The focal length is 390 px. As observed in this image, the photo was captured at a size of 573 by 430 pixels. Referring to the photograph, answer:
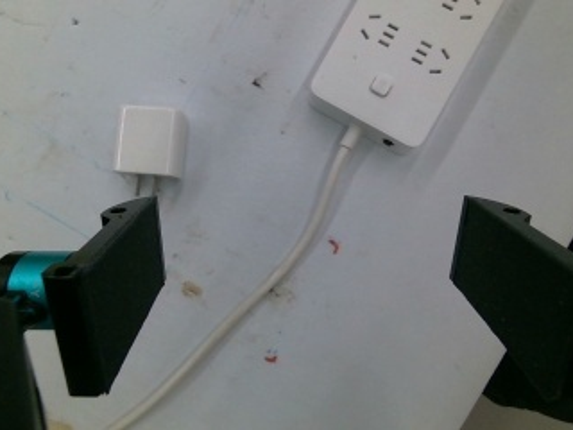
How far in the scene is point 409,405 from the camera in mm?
286

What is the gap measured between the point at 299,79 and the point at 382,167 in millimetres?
91

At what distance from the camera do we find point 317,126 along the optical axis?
0.963 ft

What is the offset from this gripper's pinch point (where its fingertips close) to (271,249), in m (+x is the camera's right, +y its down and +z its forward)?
(-0.018, 0.019, 0.178)

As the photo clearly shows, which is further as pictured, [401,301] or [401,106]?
[401,301]

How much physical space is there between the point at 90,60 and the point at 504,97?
31.8 cm

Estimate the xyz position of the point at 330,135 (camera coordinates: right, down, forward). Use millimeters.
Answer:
(33, -60, 293)

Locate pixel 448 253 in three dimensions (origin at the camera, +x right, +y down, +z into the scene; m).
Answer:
(0.119, 0.028, 0.289)

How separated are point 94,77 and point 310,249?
0.711 ft

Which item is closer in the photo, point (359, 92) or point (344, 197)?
point (359, 92)

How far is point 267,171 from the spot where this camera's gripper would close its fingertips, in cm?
18.6

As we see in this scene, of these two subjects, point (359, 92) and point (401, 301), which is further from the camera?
point (401, 301)

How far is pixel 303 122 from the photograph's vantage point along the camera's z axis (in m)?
0.294

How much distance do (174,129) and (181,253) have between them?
92mm

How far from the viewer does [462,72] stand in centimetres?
26.4

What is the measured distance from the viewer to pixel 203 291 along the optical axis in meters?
0.293

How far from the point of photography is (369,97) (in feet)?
0.866

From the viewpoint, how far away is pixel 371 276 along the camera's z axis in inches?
11.40

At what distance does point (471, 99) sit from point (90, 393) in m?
0.303

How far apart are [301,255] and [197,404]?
137mm

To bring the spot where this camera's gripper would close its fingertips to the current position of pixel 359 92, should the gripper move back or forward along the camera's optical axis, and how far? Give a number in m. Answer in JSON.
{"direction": "forward", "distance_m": 0.151}

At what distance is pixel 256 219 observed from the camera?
293mm

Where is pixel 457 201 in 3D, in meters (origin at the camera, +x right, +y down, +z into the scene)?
(0.126, -0.010, 0.289)

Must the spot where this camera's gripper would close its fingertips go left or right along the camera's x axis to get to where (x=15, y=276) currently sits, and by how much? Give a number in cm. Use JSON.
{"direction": "left", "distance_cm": 6.1}

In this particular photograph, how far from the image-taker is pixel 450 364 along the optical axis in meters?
0.286
